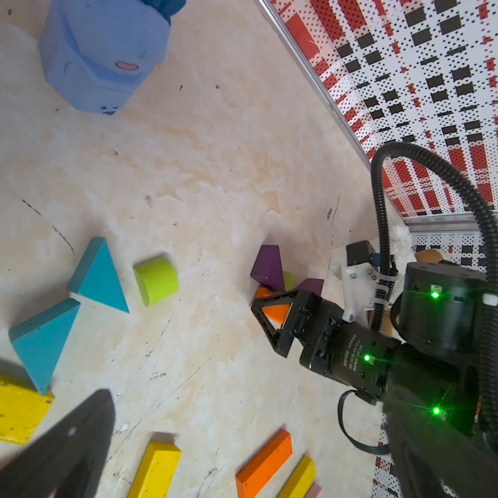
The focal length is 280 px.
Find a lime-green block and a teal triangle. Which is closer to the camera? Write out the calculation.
Lime-green block: at (157, 277), depth ≈ 24.6 cm
Teal triangle: at (38, 338), depth ≈ 17.7 cm
Comparison: 17.7 < 24.6
Closer: teal triangle
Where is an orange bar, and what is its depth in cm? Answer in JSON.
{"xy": [262, 467], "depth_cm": 34.7}
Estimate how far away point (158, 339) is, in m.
0.265
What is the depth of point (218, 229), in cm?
31.2
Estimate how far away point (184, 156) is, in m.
0.281
